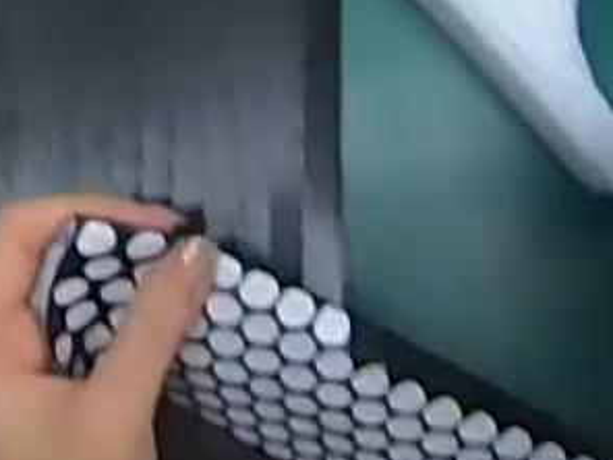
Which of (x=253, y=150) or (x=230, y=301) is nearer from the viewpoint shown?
(x=230, y=301)

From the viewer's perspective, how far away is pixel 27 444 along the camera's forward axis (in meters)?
0.292

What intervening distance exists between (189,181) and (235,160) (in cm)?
1.5

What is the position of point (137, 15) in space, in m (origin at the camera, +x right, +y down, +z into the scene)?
(-0.053, -0.067, 0.359)

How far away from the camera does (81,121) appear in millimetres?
354

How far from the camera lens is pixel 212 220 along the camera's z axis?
0.353 metres

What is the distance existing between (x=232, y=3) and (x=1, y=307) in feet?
0.404

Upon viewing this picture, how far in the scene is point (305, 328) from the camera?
30.4 centimetres

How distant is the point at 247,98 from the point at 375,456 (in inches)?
4.40

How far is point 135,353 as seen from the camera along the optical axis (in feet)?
0.950

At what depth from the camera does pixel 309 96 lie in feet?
1.172

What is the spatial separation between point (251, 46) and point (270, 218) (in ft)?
0.175

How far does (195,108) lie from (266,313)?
0.272 ft

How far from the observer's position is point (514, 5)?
12.98 inches

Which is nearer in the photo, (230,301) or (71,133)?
(230,301)

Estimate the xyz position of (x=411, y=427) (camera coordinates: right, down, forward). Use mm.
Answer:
(28, 52, 320)

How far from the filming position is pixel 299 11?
1.169ft

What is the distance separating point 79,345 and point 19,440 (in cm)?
3.1

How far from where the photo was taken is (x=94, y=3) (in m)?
0.359

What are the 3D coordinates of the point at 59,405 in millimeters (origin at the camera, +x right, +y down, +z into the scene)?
(-61, 43, 291)
